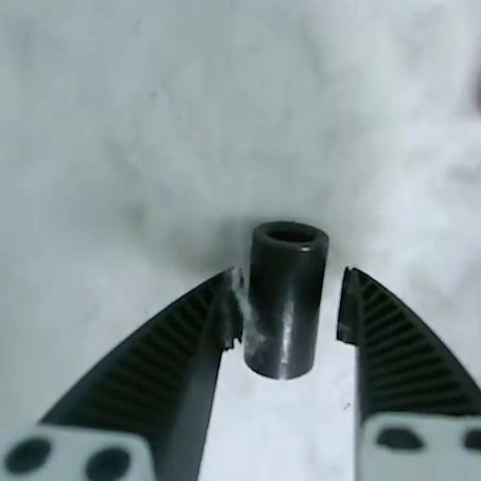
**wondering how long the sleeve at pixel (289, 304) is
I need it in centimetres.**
~4.0 centimetres

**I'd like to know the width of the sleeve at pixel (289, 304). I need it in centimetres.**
~1.8 centimetres

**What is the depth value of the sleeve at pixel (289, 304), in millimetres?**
~120 millimetres

